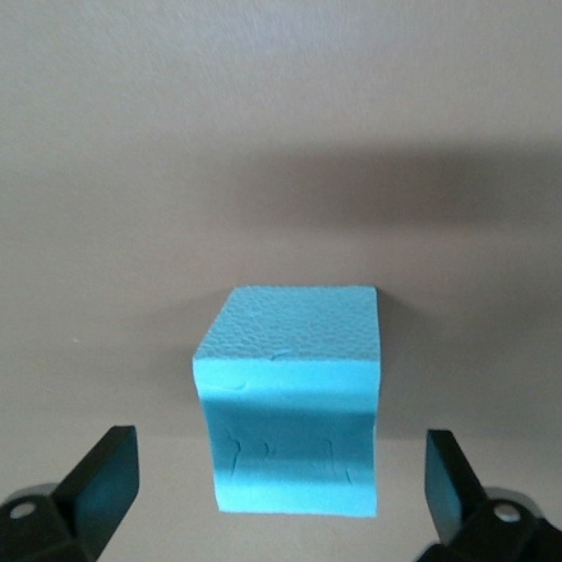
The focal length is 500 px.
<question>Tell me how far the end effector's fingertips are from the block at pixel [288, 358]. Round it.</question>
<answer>roughly 3 cm</answer>
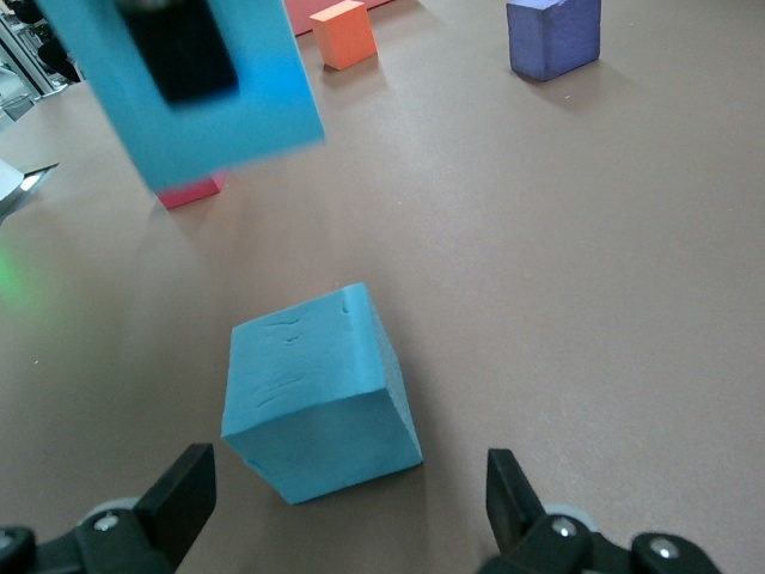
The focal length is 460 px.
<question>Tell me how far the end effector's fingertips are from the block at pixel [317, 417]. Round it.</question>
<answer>roughly 2 cm</answer>
